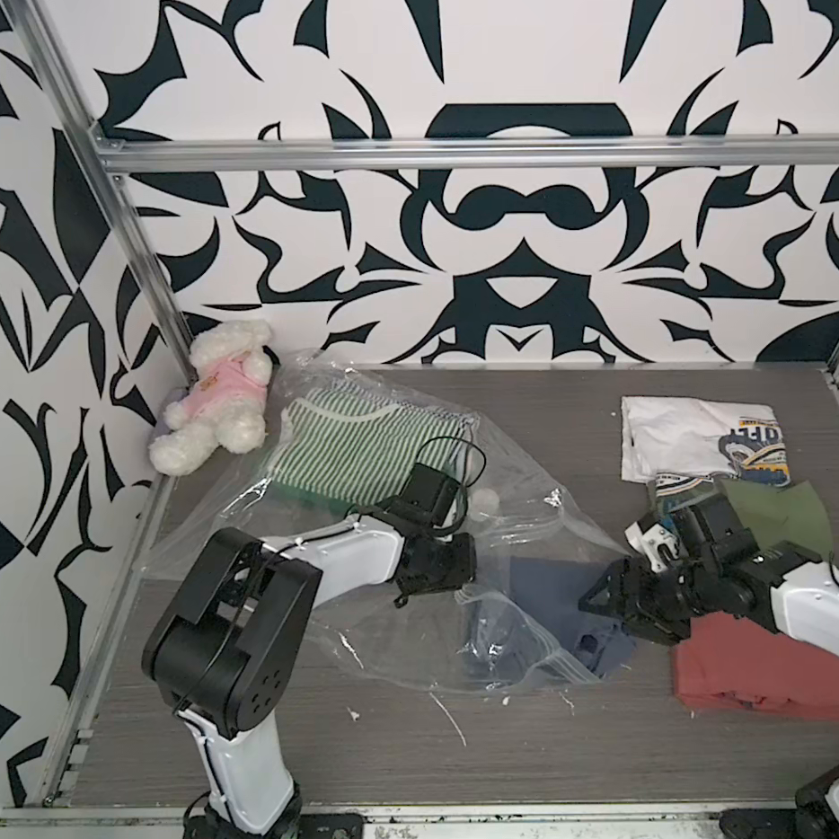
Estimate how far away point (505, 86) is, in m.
0.89
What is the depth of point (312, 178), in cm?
99.2
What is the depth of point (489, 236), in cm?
106.2
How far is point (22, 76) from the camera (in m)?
0.83
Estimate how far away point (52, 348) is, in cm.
87.6
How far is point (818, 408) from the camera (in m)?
1.21
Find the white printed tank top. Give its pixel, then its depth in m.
(660, 436), 1.110 m
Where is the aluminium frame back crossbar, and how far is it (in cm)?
(528, 152), 97.6 cm
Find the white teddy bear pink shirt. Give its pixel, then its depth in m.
(225, 405), 1.044 m
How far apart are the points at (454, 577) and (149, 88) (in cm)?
74.6
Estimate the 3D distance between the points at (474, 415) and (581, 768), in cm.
54.2
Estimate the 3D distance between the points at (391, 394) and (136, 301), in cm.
42.7
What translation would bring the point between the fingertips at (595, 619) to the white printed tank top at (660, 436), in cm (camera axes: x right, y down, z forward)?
14.8, -22.6, 27.1
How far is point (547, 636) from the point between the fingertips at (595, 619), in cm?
6.7
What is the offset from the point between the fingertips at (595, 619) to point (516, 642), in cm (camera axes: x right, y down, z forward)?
-9.6, 3.5, 2.0
